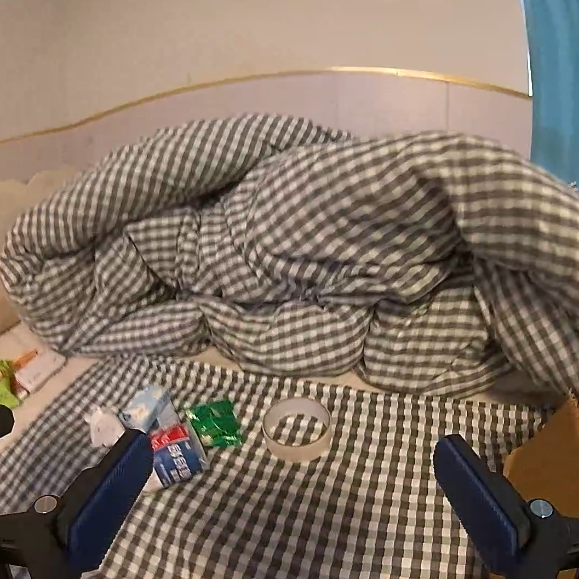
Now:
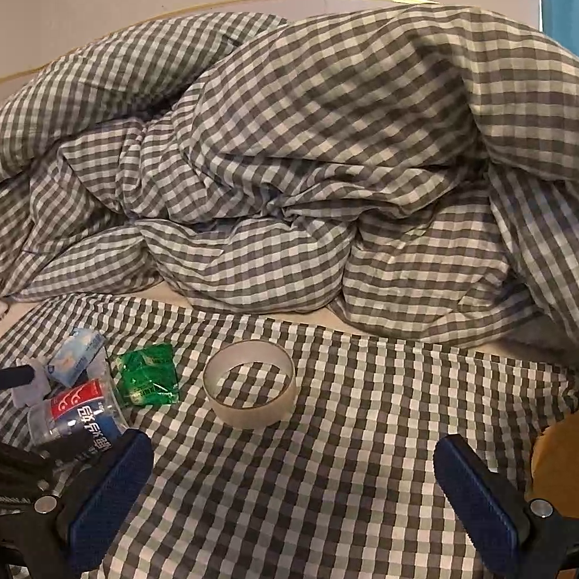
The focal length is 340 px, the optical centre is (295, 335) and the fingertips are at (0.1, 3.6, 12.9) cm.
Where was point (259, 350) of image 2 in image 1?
[301, 405]
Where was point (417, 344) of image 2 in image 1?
[421, 397]
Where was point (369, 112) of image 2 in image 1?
[383, 225]
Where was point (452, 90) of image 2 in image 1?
[443, 207]
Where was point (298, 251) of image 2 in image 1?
[330, 329]
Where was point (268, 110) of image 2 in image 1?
[309, 223]
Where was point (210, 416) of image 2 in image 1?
[267, 453]
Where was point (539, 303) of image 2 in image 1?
[512, 361]
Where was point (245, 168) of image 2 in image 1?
[290, 266]
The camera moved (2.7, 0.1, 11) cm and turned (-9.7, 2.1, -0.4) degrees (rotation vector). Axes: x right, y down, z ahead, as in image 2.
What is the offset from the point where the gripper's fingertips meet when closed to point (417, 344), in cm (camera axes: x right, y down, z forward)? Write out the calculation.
Match in image 1: (421, 397)
Lens distortion: too large to triangulate
Depth ≈ 32.5 cm
Right of the camera ≈ 12.2 cm
Down from the camera ≈ 0.8 cm
From the fingertips = (right, down, depth) - fingertips = (12.2, 0.8, 32.5) - (0.1, 3.6, 12.9) = (12.1, -2.8, 19.6) cm
Between the fingers? no
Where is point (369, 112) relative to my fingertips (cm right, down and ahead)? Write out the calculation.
Match in image 1: (383, 225)
Lens distortion: too large to triangulate
Depth ≈ 23.1 cm
Right of the camera ≈ 6.1 cm
Down from the camera ≈ -18.5 cm
From the fingertips = (right, down, depth) - fingertips = (6.1, -18.5, 23.1) - (0.1, 3.6, 12.9) = (6.0, -22.1, 10.2) cm
Between the fingers? no
